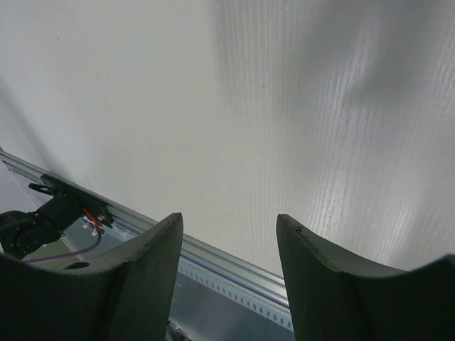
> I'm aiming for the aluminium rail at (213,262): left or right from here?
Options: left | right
left
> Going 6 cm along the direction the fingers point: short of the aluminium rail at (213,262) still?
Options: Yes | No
Yes
